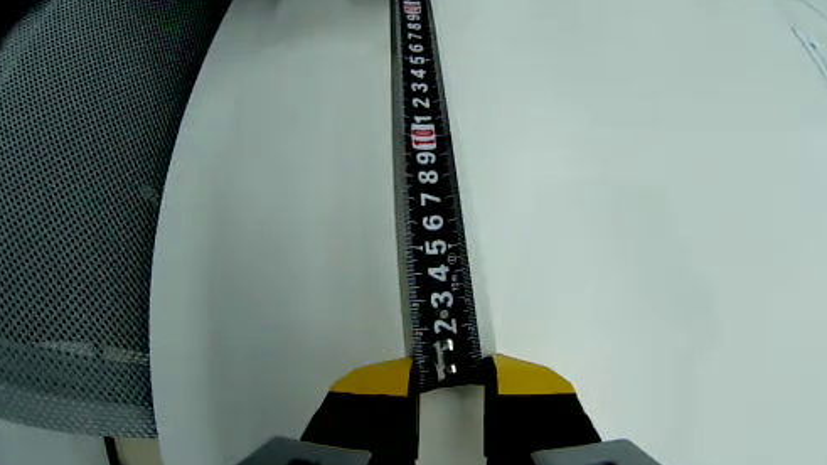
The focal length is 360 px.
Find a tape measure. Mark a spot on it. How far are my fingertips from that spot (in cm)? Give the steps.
Where the fingertips would meet: at (463, 344), depth ≈ 12.5 cm
Tape measure: at (437, 275), depth ≈ 11.9 cm
Forward = object depth - fingertip depth = 11.9 - 12.5 = -0.6 cm
Right of the fingertips ≈ -0.9 cm
Down from the fingertips ≈ -3.0 cm
Straight-line distance = √(forward² + right² + down²) = √((-0.6)² + (-0.9)² + (-3.0)²) = 3.2 cm
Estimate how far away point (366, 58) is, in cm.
19.3
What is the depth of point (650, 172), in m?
0.160
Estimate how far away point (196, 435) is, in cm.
10.2
